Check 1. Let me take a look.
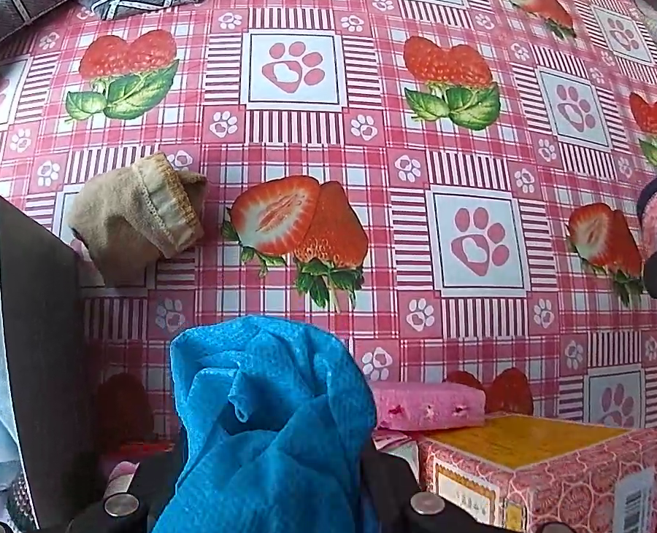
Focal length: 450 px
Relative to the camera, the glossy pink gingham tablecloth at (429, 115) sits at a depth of 30 cm.
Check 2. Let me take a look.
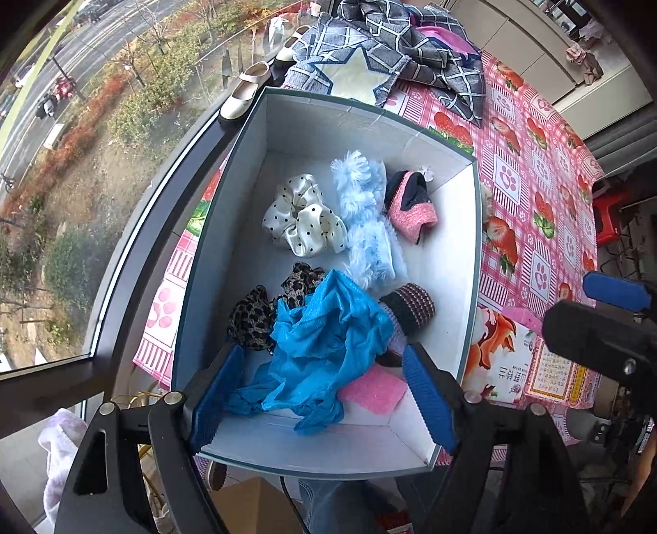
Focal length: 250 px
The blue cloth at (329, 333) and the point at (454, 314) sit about 11 cm from each other.
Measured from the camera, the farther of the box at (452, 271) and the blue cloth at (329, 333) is the box.
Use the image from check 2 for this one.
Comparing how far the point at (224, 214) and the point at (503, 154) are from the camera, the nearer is the point at (224, 214).
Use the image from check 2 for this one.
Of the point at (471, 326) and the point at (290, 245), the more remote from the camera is the point at (290, 245).
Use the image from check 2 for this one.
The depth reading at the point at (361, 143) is 22 cm.
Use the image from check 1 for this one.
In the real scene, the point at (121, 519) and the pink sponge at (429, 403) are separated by 18 cm, point to point.
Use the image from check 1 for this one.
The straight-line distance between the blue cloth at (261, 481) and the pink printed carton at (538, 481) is 10 cm.
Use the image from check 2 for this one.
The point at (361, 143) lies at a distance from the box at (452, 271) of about 15 cm.
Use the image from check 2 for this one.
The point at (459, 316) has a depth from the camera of 18 cm.
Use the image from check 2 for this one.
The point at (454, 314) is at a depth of 19 cm.
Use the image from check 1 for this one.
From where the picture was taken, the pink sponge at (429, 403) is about 21 cm away.
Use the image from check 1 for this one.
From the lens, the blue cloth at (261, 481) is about 6 cm away.
